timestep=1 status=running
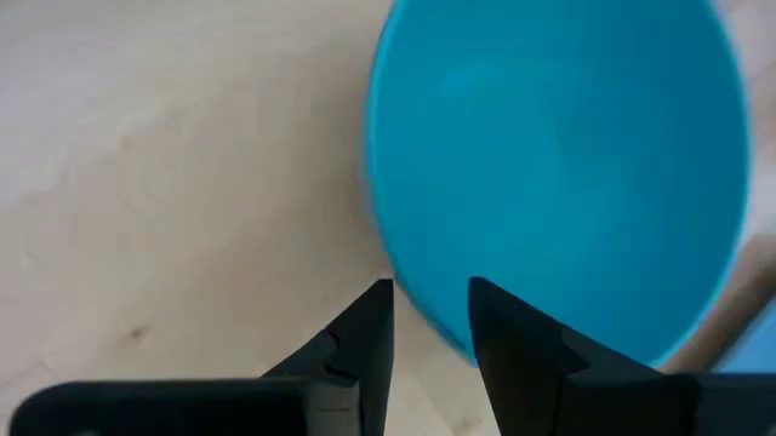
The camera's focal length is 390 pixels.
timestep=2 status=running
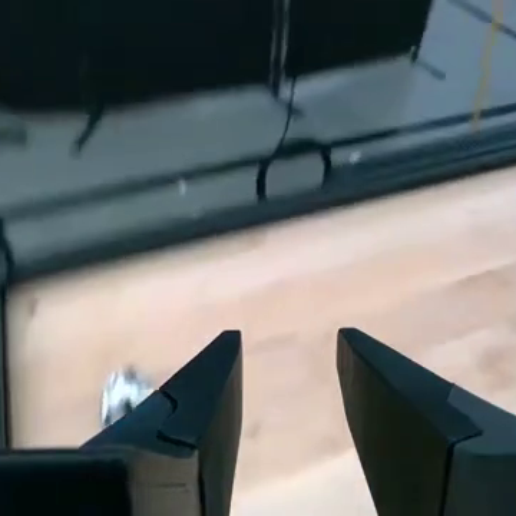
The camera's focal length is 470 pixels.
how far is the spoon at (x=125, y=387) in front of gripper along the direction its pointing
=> 178 mm
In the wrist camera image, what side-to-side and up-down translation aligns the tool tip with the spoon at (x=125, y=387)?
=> left 93 mm, down 137 mm
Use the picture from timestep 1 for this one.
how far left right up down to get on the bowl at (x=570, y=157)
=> right 73 mm, up 21 mm
